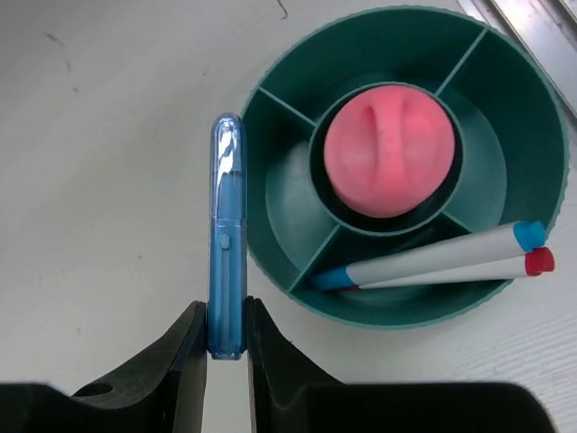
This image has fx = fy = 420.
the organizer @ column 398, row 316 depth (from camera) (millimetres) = 209
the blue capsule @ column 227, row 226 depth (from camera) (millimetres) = 136
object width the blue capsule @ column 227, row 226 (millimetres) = 11
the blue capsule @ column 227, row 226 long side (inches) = 3.2
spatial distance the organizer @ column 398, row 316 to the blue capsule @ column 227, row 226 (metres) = 0.118
